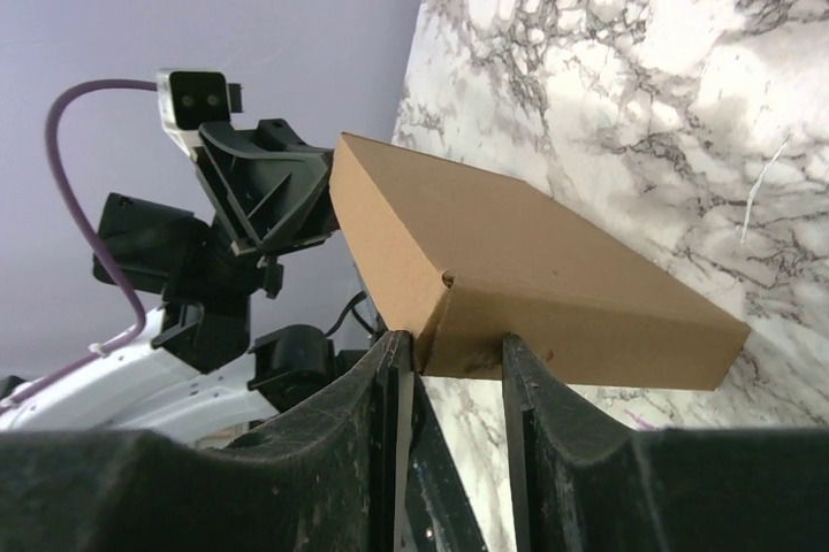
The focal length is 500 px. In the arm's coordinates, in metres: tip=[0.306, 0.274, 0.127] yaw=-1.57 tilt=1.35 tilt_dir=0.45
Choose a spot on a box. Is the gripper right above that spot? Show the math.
Box: pixel (486, 263)
Where the gripper would land: (725, 350)
Offset right in the picture ≈ 0.004 m
Offset up in the picture ≈ 0.024 m
Picture right, in the arm's axes = (cos(yaw), sin(yaw)) = (cos(-1.57), sin(-1.57)) = (0.001, -1.000)
Picture up, in the arm's axes = (-sin(yaw), cos(yaw)) = (1.000, 0.001)
Move = offset right × picture right + offset up × picture up = 0.004 × (0.001, -1.000) + 0.024 × (1.000, 0.001) = (0.024, -0.004) m
Goal = tip + move = (0.306, 0.274) + (0.024, -0.004) = (0.330, 0.270) m
Distance to move = √(0.024² + (-0.004)²) = 0.024 m
Lined up (within 0.02 m)? 0.024 ≥ 0.02, so no
